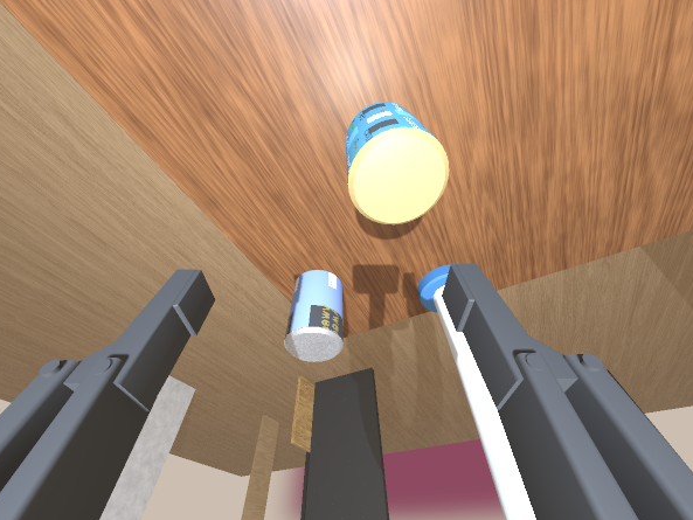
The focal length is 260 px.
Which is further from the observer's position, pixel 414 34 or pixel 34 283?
pixel 34 283

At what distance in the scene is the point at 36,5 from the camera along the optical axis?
0.676 feet

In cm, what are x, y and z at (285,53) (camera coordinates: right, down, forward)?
(-5.4, -18.1, 23.0)

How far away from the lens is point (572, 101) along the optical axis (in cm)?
26.1

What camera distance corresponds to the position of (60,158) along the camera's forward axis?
1161 millimetres

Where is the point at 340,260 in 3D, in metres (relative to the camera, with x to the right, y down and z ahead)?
(-0.010, 0.000, 0.379)

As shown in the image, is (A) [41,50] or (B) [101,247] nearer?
(A) [41,50]

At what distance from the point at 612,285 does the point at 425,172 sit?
2318 mm

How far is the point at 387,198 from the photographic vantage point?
200 millimetres

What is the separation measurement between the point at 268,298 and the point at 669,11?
1.807 metres

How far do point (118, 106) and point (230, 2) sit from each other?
0.148 m

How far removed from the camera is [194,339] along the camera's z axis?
2.053 metres

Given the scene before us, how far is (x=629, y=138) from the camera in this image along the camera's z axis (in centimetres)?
28.4

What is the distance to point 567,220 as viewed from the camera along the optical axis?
0.346 metres

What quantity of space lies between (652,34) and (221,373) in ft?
9.430

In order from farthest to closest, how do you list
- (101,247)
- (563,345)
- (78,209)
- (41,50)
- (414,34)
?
1. (563,345)
2. (101,247)
3. (78,209)
4. (41,50)
5. (414,34)

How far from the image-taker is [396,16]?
0.218 metres

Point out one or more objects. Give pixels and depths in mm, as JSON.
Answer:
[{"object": "can", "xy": [393, 165], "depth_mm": 185}]
